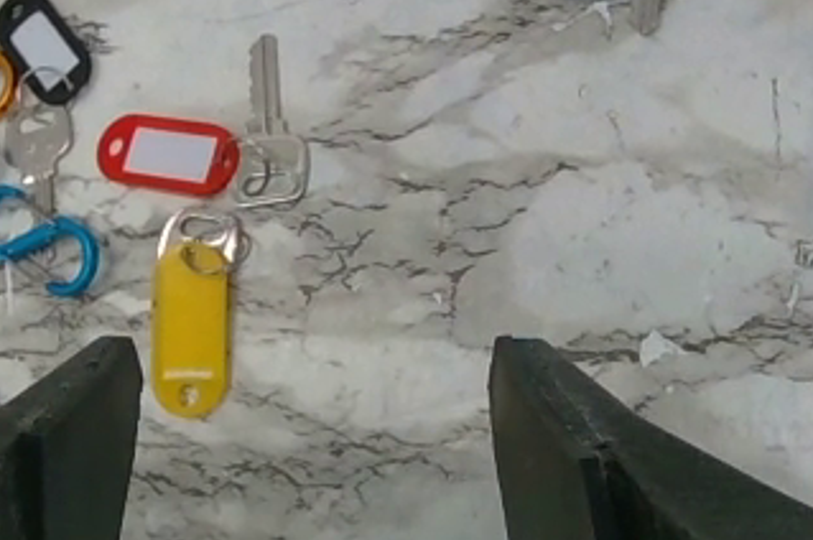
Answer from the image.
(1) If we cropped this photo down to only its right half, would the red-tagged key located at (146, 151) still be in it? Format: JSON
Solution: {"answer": "no"}
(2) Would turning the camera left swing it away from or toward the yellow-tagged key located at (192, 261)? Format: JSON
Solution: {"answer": "toward"}
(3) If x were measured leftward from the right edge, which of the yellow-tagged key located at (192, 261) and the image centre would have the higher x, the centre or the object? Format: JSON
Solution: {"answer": "the object"}
